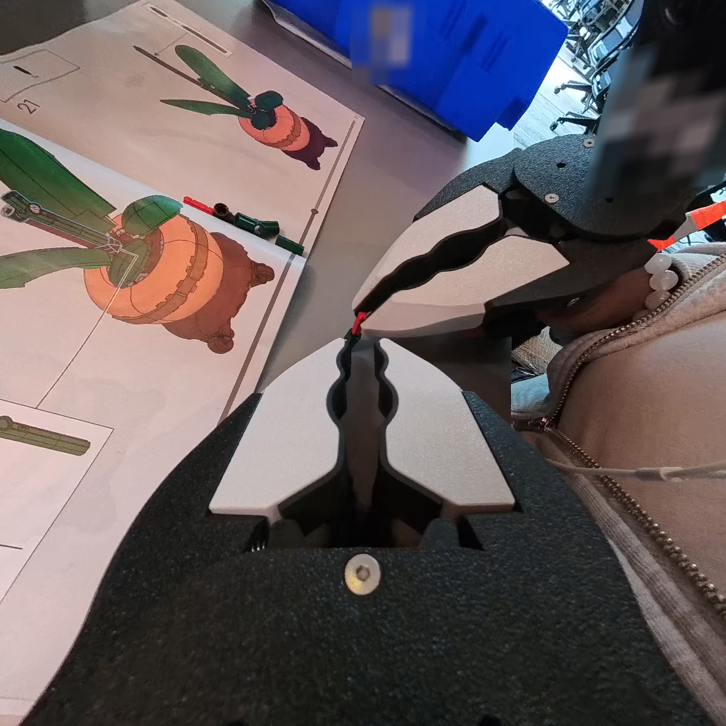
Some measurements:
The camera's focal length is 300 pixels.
<question>How much distance separates the camera from the counter seen at (393, 165)? Report lengths in centimeters. Round it. Format: JSON</question>
<answer>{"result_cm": 27}</answer>
<question>Depth to pixel (586, 214), please. Report lengths in centimeters. Round it. Format: JSON</question>
<answer>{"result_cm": 13}</answer>
<question>Range to the small red pin seen at (357, 324)? Report lengths in centimeters. Round it. Format: JSON</question>
<answer>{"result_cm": 15}</answer>
<question>Depth of pixel (45, 9) from the viewer? Report lengths in centimeters. Round it. Format: JSON</question>
<answer>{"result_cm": 18}</answer>
<question>What's farther from the viewpoint: pixel (48, 67) or pixel (289, 662)? Format: JSON</question>
<answer>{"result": "pixel (48, 67)"}</answer>
